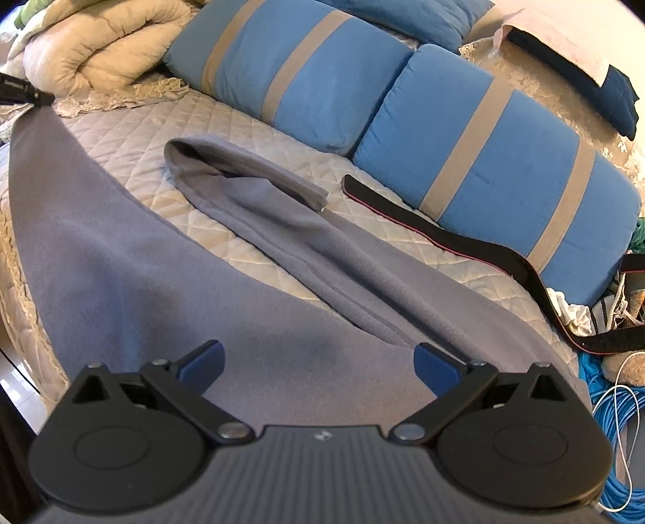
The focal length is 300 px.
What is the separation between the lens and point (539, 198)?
39.2cm

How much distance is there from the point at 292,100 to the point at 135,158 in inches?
13.07

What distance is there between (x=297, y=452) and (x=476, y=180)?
505 millimetres

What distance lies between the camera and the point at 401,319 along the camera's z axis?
25.3 cm

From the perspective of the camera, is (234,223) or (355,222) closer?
(234,223)

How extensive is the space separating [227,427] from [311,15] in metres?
0.70

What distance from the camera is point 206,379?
10.3 centimetres

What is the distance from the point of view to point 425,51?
0.43 meters

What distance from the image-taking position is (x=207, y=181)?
304 mm

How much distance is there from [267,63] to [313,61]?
0.326 ft

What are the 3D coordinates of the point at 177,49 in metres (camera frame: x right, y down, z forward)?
(-0.353, -0.545, 0.521)

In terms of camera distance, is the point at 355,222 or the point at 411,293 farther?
the point at 355,222

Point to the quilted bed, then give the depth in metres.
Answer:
(133, 121), 0.389 metres

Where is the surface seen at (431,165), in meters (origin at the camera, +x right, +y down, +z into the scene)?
(0.191, -0.179, 0.463)

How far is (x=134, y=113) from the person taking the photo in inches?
16.33

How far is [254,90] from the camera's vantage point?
1.752ft

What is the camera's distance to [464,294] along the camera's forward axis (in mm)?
320

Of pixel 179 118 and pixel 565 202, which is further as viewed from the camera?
pixel 179 118

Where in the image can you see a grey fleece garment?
(169, 258)

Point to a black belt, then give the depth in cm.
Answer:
[442,234], 44.2 cm
